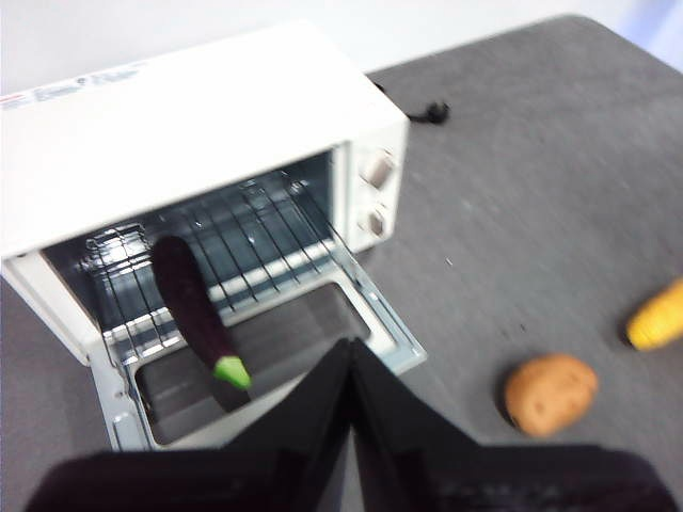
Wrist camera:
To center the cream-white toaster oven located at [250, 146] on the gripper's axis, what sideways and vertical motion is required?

8.8 cm to the left, 1.3 cm up

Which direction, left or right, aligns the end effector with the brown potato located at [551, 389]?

right

